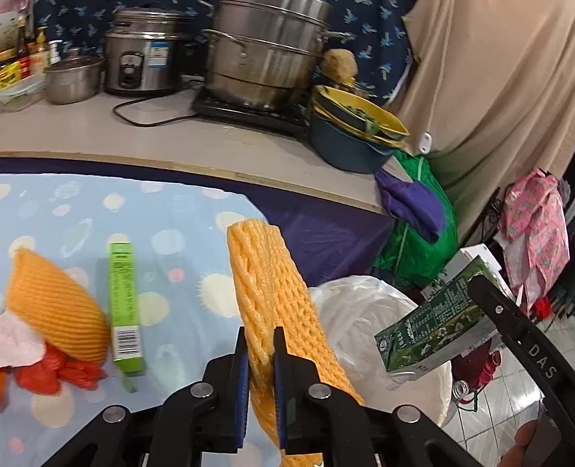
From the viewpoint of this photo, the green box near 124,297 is 10in away.
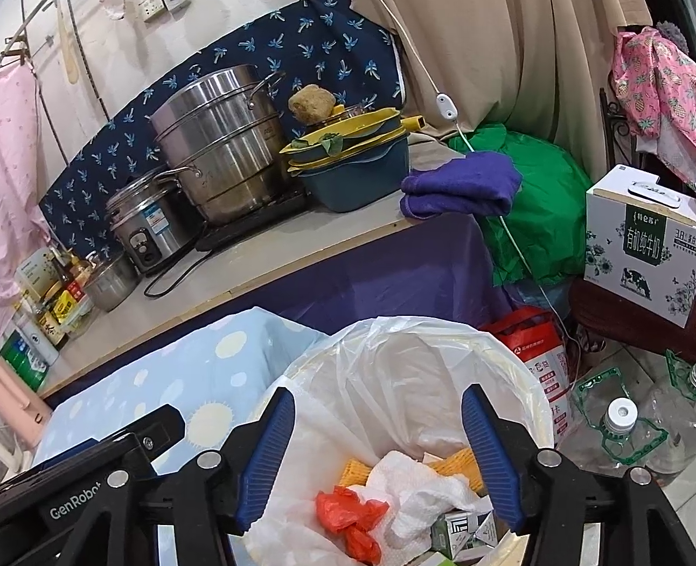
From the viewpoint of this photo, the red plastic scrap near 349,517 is 11in away.
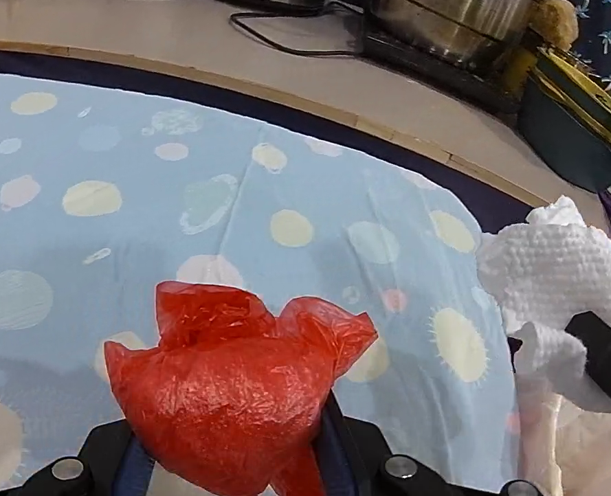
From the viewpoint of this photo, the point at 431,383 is 11in away.
